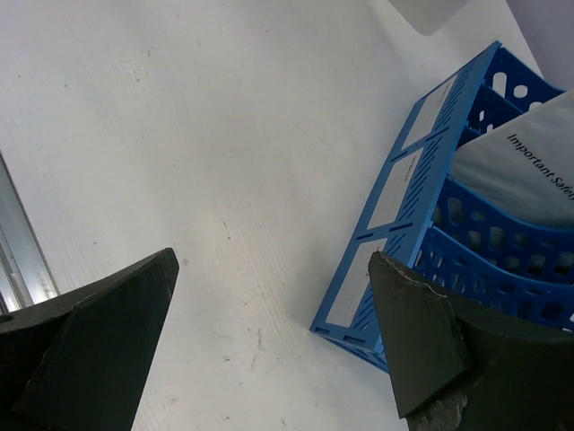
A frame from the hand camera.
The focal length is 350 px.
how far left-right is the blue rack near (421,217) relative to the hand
112 mm right.
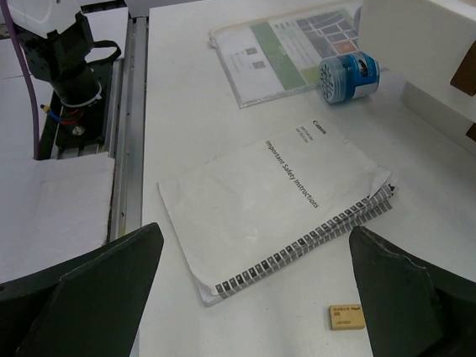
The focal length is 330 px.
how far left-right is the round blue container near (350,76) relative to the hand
118 mm right.
